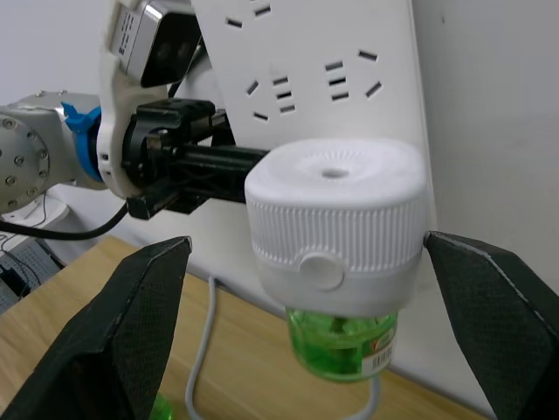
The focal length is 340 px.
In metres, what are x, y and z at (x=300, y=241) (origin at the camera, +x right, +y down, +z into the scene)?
(0.006, 0.009, 0.098)

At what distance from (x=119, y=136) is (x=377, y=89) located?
0.433ft

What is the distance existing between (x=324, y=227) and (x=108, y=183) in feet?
0.47

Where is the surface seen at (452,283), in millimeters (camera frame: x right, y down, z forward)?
(44, 19, 88)

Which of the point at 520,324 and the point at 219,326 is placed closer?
the point at 520,324

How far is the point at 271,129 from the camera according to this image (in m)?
0.16

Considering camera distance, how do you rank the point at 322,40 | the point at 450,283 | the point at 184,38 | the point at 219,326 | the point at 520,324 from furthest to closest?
the point at 219,326 > the point at 184,38 > the point at 322,40 > the point at 450,283 > the point at 520,324

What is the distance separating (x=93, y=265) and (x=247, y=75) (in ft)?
1.87

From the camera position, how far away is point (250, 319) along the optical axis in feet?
1.38

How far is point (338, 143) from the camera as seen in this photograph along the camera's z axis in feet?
0.44

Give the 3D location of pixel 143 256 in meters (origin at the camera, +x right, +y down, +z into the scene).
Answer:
(-0.032, 0.011, 0.081)

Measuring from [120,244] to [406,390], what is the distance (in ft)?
1.73

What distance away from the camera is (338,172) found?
0.11 m

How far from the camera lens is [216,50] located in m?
0.15

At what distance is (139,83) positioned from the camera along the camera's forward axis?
0.17m

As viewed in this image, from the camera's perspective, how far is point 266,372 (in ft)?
1.19

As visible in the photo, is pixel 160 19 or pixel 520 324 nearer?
pixel 520 324

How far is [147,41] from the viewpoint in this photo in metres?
0.16

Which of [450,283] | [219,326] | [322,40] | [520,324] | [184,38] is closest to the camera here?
[520,324]

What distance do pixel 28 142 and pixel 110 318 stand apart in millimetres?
184

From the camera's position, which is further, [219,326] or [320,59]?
[219,326]

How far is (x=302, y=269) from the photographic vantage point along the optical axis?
101mm

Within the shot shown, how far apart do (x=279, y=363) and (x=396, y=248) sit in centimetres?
31.5
